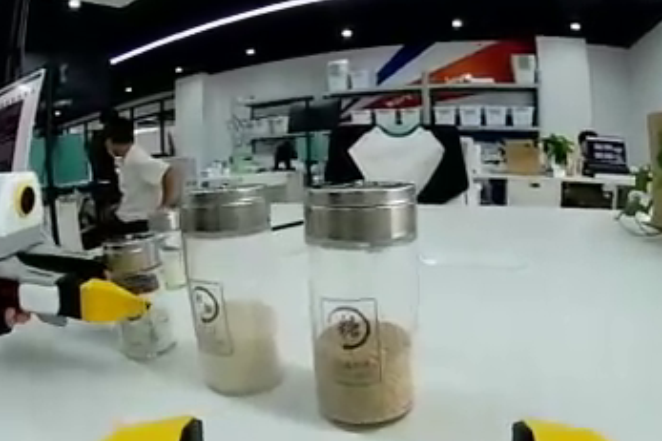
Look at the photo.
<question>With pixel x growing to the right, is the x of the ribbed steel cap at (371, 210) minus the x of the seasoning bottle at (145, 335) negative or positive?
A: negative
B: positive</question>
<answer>B: positive</answer>
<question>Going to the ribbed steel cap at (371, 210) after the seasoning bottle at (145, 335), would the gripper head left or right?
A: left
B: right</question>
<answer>B: right</answer>
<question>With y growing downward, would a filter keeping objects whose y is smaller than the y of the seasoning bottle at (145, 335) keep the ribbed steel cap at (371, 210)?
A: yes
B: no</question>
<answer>A: yes</answer>
